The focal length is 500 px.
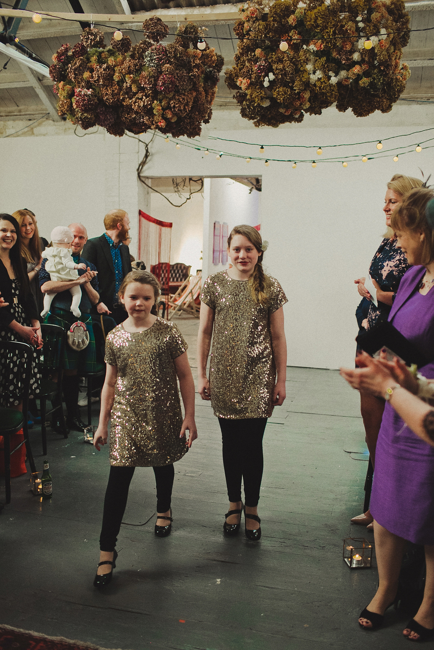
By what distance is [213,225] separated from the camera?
10.3 metres

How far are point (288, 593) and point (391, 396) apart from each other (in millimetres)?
1195

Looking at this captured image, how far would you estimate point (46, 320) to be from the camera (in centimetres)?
384

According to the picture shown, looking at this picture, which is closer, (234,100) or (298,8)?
(298,8)

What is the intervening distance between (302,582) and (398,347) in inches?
45.9

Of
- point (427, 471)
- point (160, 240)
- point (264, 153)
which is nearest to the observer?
point (427, 471)

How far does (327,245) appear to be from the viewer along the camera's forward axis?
6.71 m

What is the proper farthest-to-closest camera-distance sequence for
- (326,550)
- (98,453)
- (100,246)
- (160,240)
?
(160,240) > (100,246) > (98,453) > (326,550)

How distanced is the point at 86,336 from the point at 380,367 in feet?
9.60

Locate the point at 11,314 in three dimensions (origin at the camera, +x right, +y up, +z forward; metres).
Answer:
(-1.27, 0.07, 3.07)

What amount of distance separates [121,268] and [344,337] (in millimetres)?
3528

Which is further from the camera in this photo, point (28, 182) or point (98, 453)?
point (28, 182)

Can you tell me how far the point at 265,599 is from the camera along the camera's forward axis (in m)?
1.96

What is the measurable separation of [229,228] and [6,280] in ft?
29.3

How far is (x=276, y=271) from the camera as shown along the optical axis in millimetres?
6988

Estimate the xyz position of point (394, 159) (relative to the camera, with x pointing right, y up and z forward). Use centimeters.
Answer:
(218, 204, 609)

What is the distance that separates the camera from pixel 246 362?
7.67 feet

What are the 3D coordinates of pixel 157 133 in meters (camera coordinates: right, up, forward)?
(-0.86, 2.77, 7.15)

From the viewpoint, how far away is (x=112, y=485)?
6.79 feet

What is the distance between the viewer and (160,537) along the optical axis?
2.42m

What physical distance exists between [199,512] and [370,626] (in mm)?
1087

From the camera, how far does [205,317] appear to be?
2.46 m
